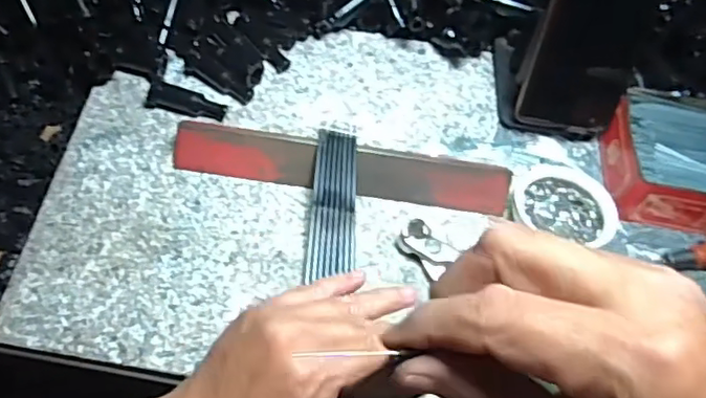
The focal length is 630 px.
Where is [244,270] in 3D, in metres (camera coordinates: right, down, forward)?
(-0.079, 0.052, 0.445)

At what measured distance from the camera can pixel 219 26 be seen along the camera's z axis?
22.10 inches

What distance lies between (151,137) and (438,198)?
235 mm

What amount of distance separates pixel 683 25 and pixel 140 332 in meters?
0.526

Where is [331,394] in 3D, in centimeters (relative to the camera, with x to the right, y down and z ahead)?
(-1.0, 8.4, 26.9)

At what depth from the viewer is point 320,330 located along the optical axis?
11.32 inches

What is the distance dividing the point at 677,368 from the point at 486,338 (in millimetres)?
45

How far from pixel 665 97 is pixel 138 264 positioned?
0.439 meters

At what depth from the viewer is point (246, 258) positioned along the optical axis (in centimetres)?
45.1

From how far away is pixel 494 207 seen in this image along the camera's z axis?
19.97 inches

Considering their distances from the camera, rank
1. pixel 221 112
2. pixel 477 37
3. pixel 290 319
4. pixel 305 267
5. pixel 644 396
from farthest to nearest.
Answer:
pixel 477 37 → pixel 221 112 → pixel 305 267 → pixel 290 319 → pixel 644 396

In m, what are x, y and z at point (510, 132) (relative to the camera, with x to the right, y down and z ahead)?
(0.133, -0.057, 0.563)

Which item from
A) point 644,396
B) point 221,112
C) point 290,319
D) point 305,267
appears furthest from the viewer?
point 221,112

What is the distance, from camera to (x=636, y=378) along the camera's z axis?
0.537 feet

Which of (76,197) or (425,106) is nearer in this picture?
(76,197)

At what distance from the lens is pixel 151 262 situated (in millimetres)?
436

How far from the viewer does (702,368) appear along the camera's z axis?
166 millimetres

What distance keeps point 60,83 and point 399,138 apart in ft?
0.978

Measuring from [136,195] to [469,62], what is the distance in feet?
1.091

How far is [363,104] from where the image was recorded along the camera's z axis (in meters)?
0.555

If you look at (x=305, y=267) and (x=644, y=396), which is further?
(x=305, y=267)

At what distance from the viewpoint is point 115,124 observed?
1.637ft
